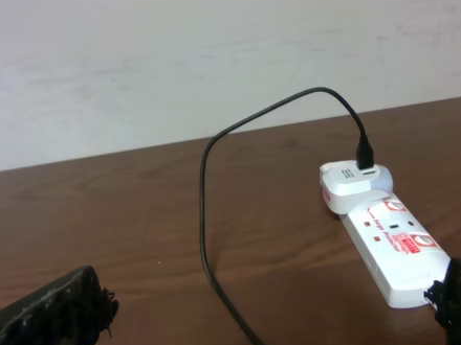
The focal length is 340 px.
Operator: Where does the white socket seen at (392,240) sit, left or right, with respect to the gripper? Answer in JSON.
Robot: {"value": "right"}
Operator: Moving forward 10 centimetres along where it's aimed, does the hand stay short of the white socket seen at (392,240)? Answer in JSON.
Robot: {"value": true}
